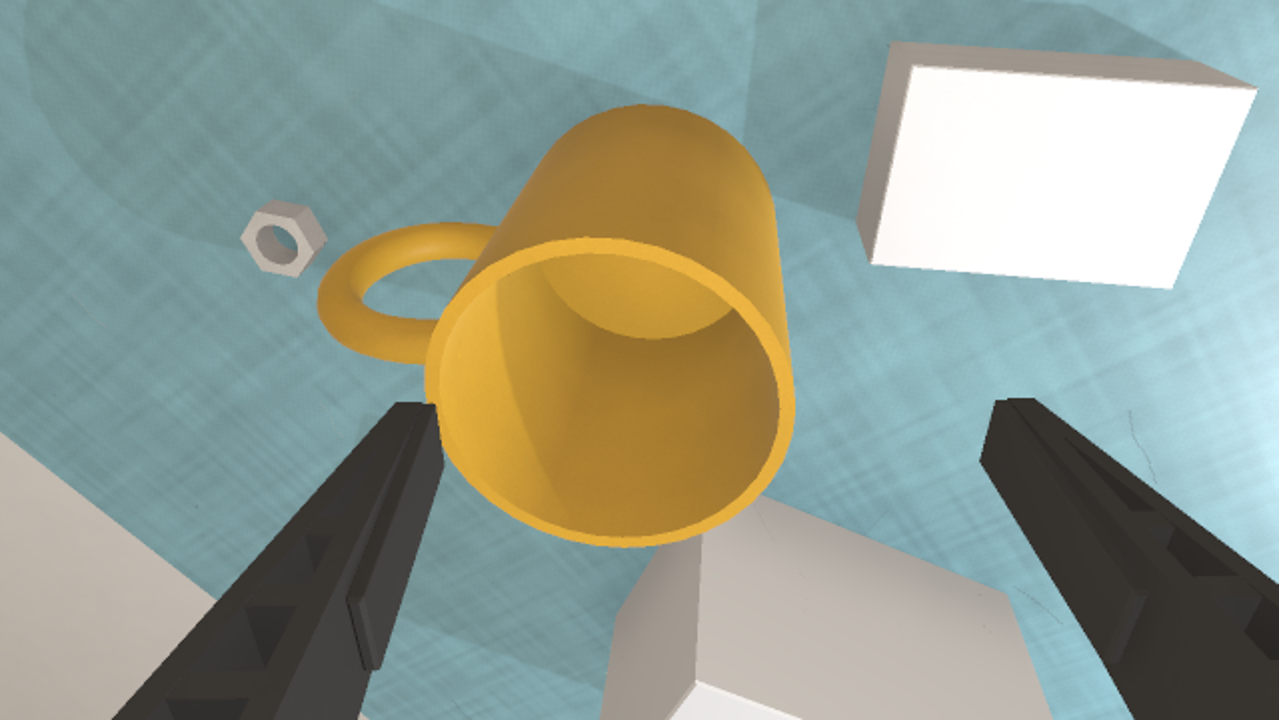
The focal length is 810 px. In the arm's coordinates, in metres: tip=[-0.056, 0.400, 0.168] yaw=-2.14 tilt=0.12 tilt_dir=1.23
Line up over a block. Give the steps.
Block: pixel (1046, 163)
Spot straight below the gripper: (726, 114)
Offset right in the picture ≈ 0.074 m
Offset up in the picture ≈ -0.001 m
Picture right, in the arm's axes = (cos(yaw), sin(yaw)) = (cos(-2.14), sin(-2.14)) = (-0.539, -0.842)
Picture up, in the arm's axes = (-sin(yaw), cos(yaw)) = (0.842, -0.539)
Move = offset right * picture right + offset up * picture up = 0.074 * (-0.539, -0.842) + (-0.001) * (0.842, -0.539) = (-0.041, -0.062) m
Goal = tip + move = (-0.056, 0.400) + (-0.041, -0.062) = (-0.097, 0.338) m
Distance to move = sqrt((-0.041)^2 + (-0.062)^2) = 0.074 m
Already lined up (within 0.02 m)? 0.074 >= 0.02, so no
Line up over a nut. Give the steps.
Nut: pixel (276, 251)
Spot straight below the gripper: (726, 114)
Offset right in the picture ≈ -0.133 m
Offset up in the picture ≈ -0.044 m
Picture right, in the arm's axes = (cos(yaw), sin(yaw)) = (cos(-2.14), sin(-2.14)) = (-0.539, -0.842)
Picture up, in the arm's axes = (-sin(yaw), cos(yaw)) = (0.842, -0.539)
Move = offset right * picture right + offset up * picture up = -0.133 * (-0.539, -0.842) + (-0.044) * (0.842, -0.539) = (0.035, 0.136) m
Goal = tip + move = (-0.056, 0.400) + (0.035, 0.136) = (-0.021, 0.536) m
Distance to move = sqrt(0.035^2 + 0.136^2) = 0.140 m
Already lined up (within 0.02 m)? 0.140 >= 0.02, so no
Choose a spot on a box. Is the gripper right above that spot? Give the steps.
Box: pixel (812, 633)
Spot straight below the gripper: (726, 114)
Offset right in the picture ≈ 0.034 m
Offset up in the picture ≈ -0.136 m
Picture right, in the arm's axes = (cos(yaw), sin(yaw)) = (cos(-2.14), sin(-2.14)) = (-0.539, -0.842)
Picture up, in the arm's axes = (-sin(yaw), cos(yaw)) = (0.842, -0.539)
Move = offset right * picture right + offset up * picture up = 0.034 * (-0.539, -0.842) + (-0.136) * (0.842, -0.539) = (-0.133, 0.045) m
Goal = tip + move = (-0.056, 0.400) + (-0.133, 0.045) = (-0.189, 0.445) m
Distance to move = sqrt((-0.133)^2 + 0.045^2) = 0.140 m
Lined up (within 0.02 m)? 0.140 >= 0.02, so no
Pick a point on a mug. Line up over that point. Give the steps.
Mug: pixel (602, 343)
Spot straight below the gripper: (726, 114)
Offset right in the picture ≈ -0.033 m
Offset up in the picture ≈ -0.065 m
Picture right, in the arm's axes = (cos(yaw), sin(yaw)) = (cos(-2.14), sin(-2.14)) = (-0.539, -0.842)
Picture up, in the arm's axes = (-sin(yaw), cos(yaw)) = (0.842, -0.539)
Move = offset right * picture right + offset up * picture up = -0.033 * (-0.539, -0.842) + (-0.065) * (0.842, -0.539) = (-0.037, 0.063) m
Goal = tip + move = (-0.056, 0.400) + (-0.037, 0.063) = (-0.093, 0.463) m
Distance to move = sqrt((-0.037)^2 + 0.063^2) = 0.073 m
Already lined up (within 0.02 m)? 0.073 >= 0.02, so no
